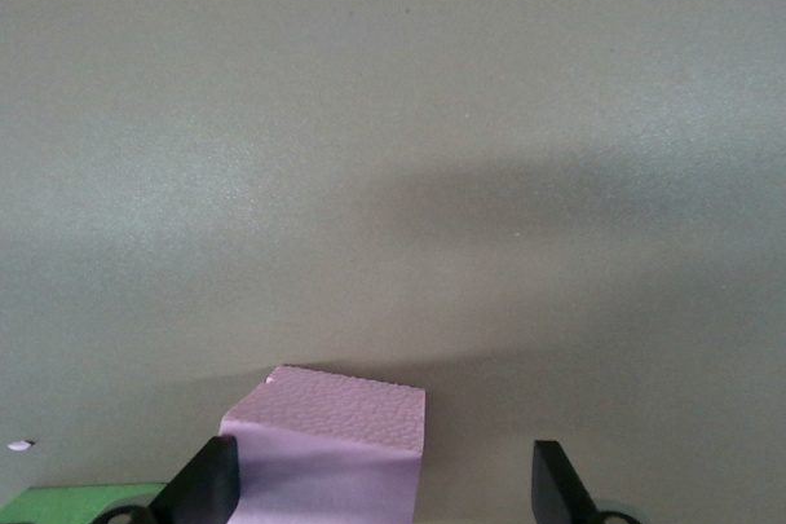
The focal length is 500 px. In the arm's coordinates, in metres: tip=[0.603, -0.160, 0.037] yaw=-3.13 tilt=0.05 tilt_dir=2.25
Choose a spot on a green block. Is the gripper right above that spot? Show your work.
Green block: pixel (63, 503)
Going straight down, the gripper lands at: (386, 465)
Offset right in the picture ≈ -0.126 m
Offset up in the picture ≈ -0.027 m
Picture right, in the arm's axes = (cos(yaw), sin(yaw)) = (cos(-3.13), sin(-3.13)) = (-1.000, -0.012)
Picture up, in the arm's axes = (-sin(yaw), cos(yaw)) = (0.012, -1.000)
Move = offset right × picture right + offset up × picture up = -0.126 × (-1.000, -0.012) + (-0.027) × (0.012, -1.000) = (0.126, 0.029) m
New position = tip + move = (0.603, -0.160) + (0.126, 0.029) = (0.729, -0.131) m
Distance to move = √(0.126² + 0.029²) = 0.129 m
Lined up (within 0.02 m)? 0.129 ≥ 0.02, so no
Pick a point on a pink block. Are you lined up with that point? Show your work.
Pink block: pixel (323, 471)
Going straight down, the gripper lands at: (386, 465)
Offset right in the picture ≈ -0.018 m
Offset up in the picture ≈ 0.008 m
Picture right, in the arm's axes = (cos(yaw), sin(yaw)) = (cos(-3.13), sin(-3.13)) = (-1.000, -0.012)
Picture up, in the arm's axes = (-sin(yaw), cos(yaw)) = (0.012, -1.000)
Move = offset right × picture right + offset up × picture up = -0.018 × (-1.000, -0.012) + 0.008 × (0.012, -1.000) = (0.018, -0.008) m
New position = tip + move = (0.603, -0.160) + (0.018, -0.008) = (0.621, -0.168) m
Distance to move = √(0.018² + (-0.008)²) = 0.01970 m
Lined up (within 0.02 m)? 0.01970 < 0.02, so yes
